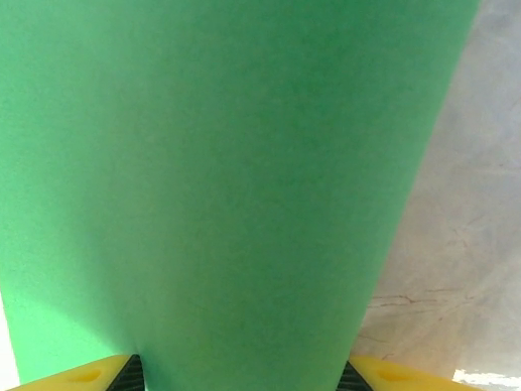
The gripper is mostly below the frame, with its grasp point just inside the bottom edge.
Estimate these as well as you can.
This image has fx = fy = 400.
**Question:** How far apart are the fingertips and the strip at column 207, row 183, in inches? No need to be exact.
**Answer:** 2 inches in a straight line.

